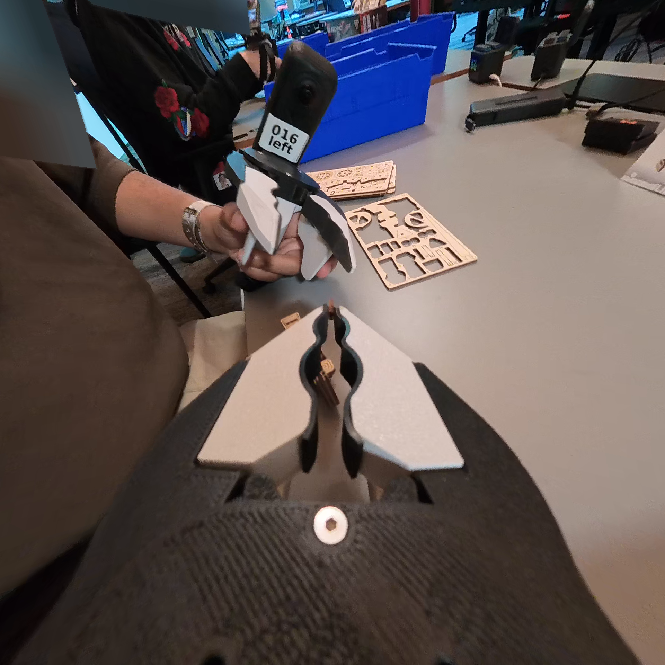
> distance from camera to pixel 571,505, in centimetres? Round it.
Its depth is about 14 centimetres.
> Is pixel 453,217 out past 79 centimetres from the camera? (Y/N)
N
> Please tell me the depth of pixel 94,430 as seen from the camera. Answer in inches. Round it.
Somewhere near 8 inches.
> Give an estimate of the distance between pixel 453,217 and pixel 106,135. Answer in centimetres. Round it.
About 393 centimetres.
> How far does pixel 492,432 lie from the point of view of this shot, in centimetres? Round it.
Maybe 7 centimetres.
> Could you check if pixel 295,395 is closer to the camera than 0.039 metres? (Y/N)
N
